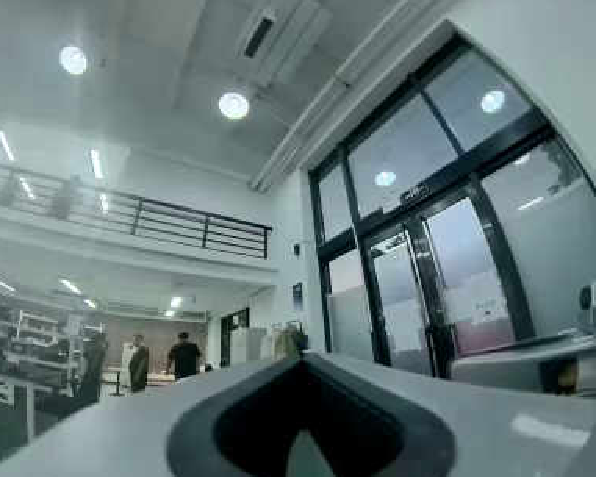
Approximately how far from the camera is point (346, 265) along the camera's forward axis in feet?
10.904

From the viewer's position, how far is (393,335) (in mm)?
2413

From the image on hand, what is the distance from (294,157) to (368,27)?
261.4 centimetres

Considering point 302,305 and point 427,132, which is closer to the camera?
point 427,132

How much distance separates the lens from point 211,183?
15.224 feet

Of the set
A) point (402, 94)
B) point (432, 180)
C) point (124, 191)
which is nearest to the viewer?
point (432, 180)

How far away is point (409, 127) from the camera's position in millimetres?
2764

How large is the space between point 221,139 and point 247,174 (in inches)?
40.03

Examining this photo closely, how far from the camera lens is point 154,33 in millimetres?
2833

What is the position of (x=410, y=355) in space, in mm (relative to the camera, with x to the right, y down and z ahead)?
(1171, 1226, 2175)

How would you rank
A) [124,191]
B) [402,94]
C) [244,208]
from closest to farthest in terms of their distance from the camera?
1. [402,94]
2. [124,191]
3. [244,208]

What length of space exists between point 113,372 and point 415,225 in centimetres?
748.7

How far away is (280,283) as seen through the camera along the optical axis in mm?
4150

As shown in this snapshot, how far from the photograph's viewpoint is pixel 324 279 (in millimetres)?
3627

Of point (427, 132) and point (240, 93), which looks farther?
point (240, 93)

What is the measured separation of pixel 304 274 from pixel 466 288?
2241 mm

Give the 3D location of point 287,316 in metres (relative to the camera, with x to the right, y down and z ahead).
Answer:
(-0.180, 1.296, 3.781)

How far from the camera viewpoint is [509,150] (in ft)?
5.469

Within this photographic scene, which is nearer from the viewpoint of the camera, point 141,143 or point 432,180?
point 432,180

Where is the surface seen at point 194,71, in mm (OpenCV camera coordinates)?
(-1932, -3139, 3643)

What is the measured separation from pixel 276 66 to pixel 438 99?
2418 mm

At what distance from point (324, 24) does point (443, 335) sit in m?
4.120

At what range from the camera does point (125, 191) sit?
358.8cm
